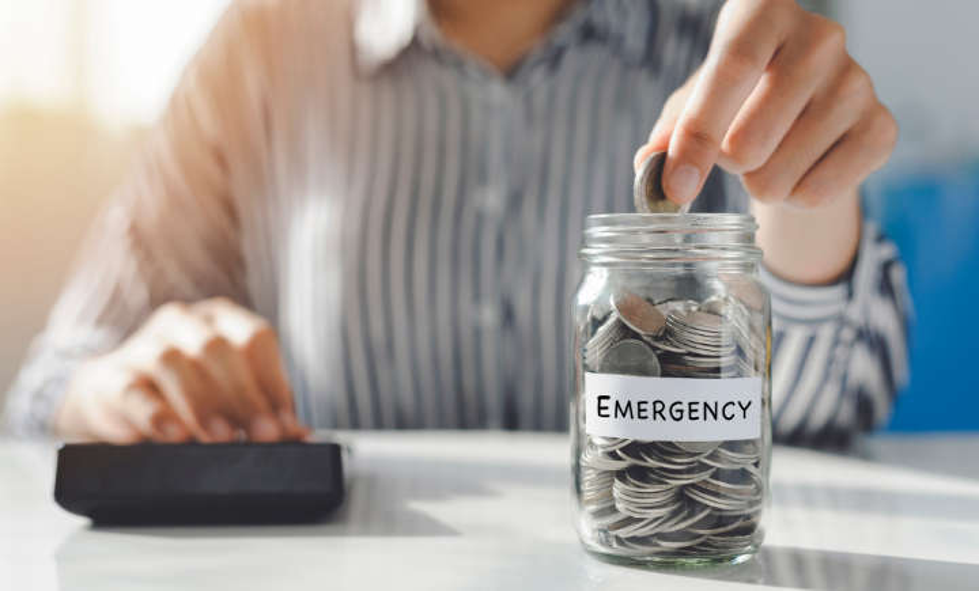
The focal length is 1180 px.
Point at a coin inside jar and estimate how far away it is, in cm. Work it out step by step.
Location: (631, 359)
Edge pixels: (603, 357), (658, 362)
Size in pixels = sqrt((658 - 603)^2 + (362 - 357)^2) = 55 px
Physical size: about 2.1 cm
Depth = focal length * physical size / size in pixels = 1180 * 2.1 / 55 = 45.1 cm
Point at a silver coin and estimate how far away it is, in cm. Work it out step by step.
Location: (653, 188)
Edge pixels: (646, 156), (660, 212)
Size in pixels = sqrt((660 - 646)^2 + (212 - 156)^2) = 58 px
Physical size: about 2.3 cm
Depth = focal length * physical size / size in pixels = 1180 * 2.3 / 58 = 46.8 cm
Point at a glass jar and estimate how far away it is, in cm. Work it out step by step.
Location: (672, 390)
Edge pixels: (672, 216), (672, 561)
Size in pixels = 561 - 216 = 345 px
Physical size: about 13.2 cm
Depth = focal length * physical size / size in pixels = 1180 * 13.2 / 345 = 45.1 cm
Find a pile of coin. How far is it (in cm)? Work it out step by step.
Location: (675, 472)
Edge pixels: (669, 553), (680, 300)
Size in pixels = sqrt((680 - 669)^2 + (553 - 300)^2) = 253 px
Physical size: about 9.6 cm
Depth = focal length * physical size / size in pixels = 1180 * 9.6 / 253 = 44.8 cm
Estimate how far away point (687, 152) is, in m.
0.469
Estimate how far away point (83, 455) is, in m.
0.529
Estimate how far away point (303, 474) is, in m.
0.533
